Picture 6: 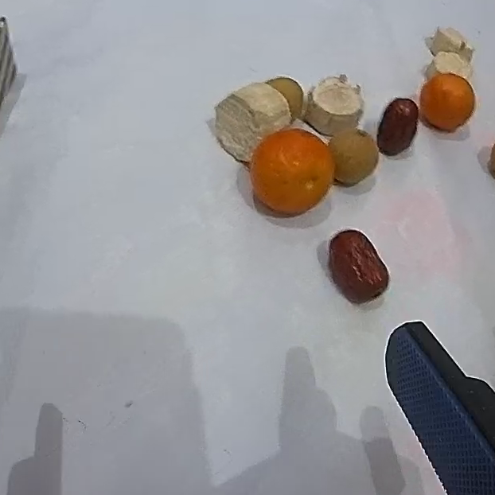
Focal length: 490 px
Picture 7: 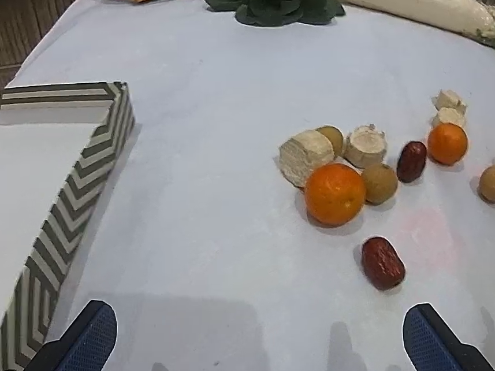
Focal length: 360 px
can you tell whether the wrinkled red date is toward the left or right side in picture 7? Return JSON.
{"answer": "right"}
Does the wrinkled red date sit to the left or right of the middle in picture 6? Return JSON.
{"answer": "right"}
